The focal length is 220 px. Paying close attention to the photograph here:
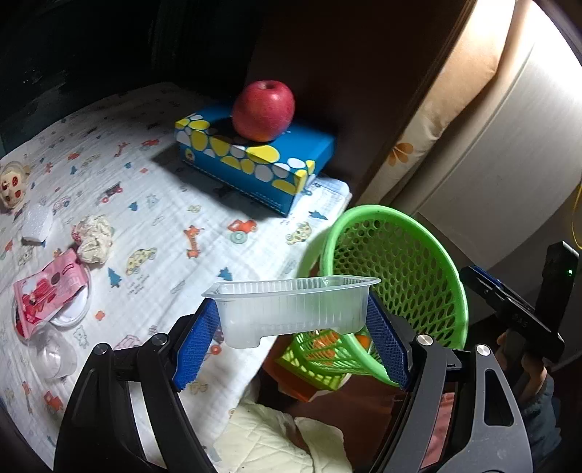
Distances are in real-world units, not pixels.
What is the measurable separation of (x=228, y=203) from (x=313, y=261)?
5.88 inches

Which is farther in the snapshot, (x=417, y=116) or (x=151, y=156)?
(x=417, y=116)

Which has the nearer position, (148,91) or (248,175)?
(248,175)

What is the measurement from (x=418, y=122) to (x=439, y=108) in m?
0.080

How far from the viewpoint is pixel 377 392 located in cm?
74.4

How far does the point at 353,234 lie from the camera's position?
0.346 metres

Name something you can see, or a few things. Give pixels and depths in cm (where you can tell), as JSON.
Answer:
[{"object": "pink wrapper", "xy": [49, 287]}, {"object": "crumpled paper ball", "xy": [93, 238]}, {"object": "green mesh basket", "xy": [397, 266]}, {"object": "blue tissue box", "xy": [255, 156], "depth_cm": 26.6}, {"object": "patterned tablecloth", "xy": [164, 226], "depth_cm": 26.8}, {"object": "clear cup", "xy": [58, 358]}]

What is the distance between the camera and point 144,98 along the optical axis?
1.477ft

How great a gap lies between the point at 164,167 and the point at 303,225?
257mm

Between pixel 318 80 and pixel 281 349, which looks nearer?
pixel 318 80

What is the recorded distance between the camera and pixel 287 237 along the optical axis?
309 mm

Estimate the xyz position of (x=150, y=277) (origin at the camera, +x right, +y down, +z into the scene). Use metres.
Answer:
(-0.169, 0.050, 0.223)

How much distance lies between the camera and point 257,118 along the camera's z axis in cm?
24.3

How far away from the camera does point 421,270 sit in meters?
0.358

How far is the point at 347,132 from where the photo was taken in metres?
0.349

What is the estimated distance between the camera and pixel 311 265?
28.6cm

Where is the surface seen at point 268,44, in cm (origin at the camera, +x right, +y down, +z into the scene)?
(-4.3, -33.9, 29.0)

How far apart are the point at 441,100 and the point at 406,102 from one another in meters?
0.316
